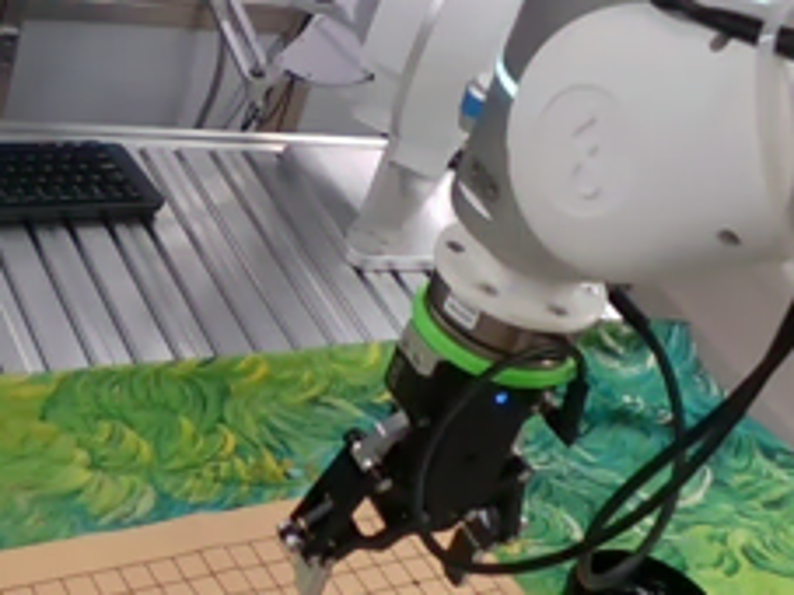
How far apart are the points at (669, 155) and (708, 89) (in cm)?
2.5
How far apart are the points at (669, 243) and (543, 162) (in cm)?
5.7
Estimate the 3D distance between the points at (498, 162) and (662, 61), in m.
0.207
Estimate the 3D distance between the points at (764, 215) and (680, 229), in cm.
3.1
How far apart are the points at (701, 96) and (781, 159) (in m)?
0.035
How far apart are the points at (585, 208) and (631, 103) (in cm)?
4.1
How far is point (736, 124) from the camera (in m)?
0.507
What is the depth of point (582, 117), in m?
0.551
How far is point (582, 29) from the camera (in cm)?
55.2
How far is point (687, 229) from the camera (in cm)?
53.1
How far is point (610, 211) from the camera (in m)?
0.548
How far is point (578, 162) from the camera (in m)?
0.555
